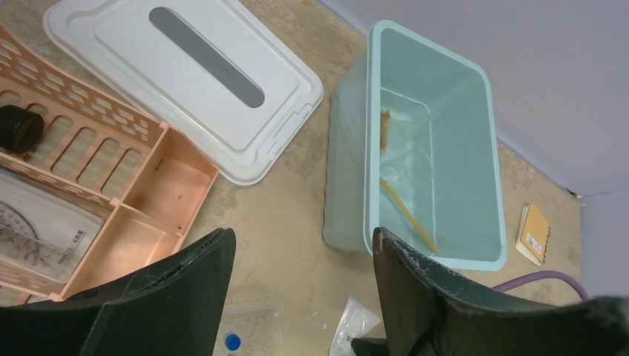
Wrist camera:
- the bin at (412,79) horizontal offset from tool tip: right 0.148 m
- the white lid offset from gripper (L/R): left 0.192 m
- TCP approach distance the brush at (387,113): 0.361 m
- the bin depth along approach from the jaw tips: 0.355 m
